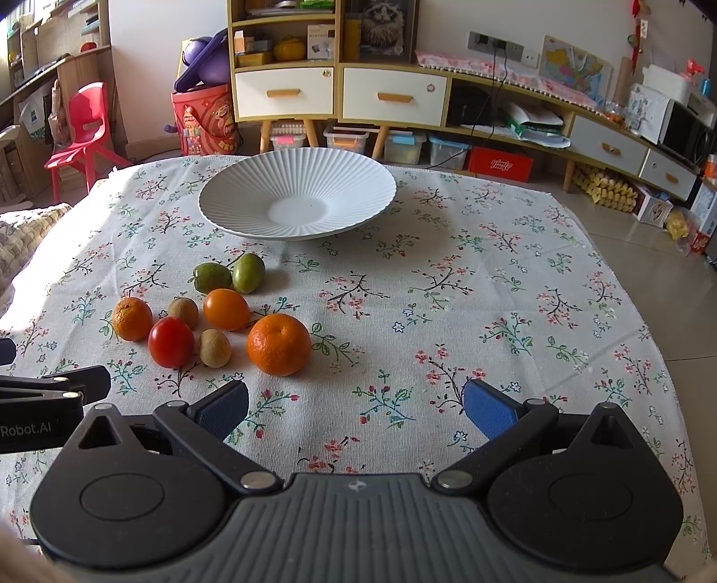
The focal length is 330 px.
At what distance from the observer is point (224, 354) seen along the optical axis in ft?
0.703

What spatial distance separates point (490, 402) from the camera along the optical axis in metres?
0.107

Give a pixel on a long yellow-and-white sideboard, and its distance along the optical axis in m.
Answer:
(341, 97), 1.000 m

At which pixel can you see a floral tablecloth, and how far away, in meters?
[448,287], 0.292 meters

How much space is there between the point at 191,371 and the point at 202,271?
0.278 ft

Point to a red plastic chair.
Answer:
(81, 130)

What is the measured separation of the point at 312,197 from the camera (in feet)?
1.226

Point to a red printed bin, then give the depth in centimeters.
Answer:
(206,119), 104.4 centimeters

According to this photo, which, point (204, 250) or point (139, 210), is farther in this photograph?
point (139, 210)

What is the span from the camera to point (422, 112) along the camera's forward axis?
3.363ft

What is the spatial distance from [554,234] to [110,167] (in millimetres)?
1746

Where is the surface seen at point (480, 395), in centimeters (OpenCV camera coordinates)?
(4.6, 3.4, 11.6)

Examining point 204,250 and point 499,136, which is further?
point 499,136

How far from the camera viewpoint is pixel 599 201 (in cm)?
117.8

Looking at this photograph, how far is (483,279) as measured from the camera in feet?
0.987

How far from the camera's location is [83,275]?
277 mm

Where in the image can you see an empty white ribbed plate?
(251, 197)

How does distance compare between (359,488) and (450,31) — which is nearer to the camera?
(359,488)

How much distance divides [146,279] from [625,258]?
1458 mm

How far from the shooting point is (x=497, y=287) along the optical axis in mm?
294

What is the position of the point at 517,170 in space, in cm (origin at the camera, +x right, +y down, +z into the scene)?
(66.8, -55.8, 118.7)

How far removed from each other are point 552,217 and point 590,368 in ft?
0.887
